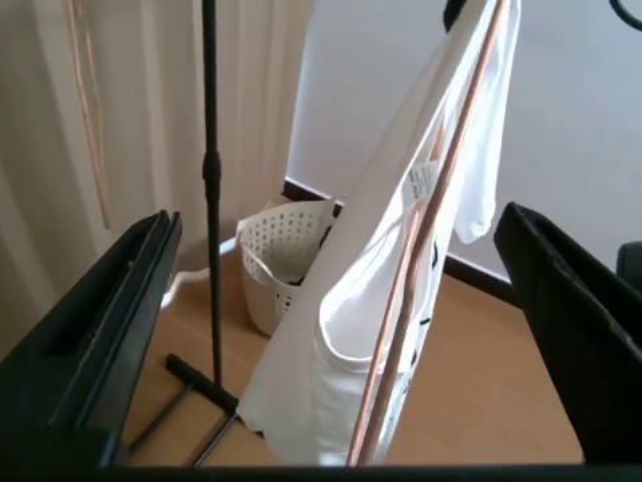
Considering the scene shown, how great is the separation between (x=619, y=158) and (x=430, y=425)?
2.981 feet

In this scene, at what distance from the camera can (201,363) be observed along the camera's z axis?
52.32 inches

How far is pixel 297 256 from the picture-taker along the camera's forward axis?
1.55 metres

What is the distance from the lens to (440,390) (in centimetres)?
139.8

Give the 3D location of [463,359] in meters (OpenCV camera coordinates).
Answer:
(0.480, 0.403, 1.494)

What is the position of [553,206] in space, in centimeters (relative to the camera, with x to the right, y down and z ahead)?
(70.1, -10.3, 134.5)

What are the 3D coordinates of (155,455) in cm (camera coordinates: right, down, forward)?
(-43.5, 56.3, 111.5)

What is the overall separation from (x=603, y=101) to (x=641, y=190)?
273 millimetres

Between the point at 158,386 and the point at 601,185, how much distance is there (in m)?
1.39

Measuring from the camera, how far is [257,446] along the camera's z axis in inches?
46.05

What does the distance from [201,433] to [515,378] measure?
3.313 feet

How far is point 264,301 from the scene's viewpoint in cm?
130.8

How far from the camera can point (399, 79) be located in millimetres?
1236

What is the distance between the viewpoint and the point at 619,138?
115.4 centimetres

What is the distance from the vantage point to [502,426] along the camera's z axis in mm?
1320

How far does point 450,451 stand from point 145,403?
0.88m

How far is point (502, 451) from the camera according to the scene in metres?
1.26

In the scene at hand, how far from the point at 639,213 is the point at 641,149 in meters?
0.19
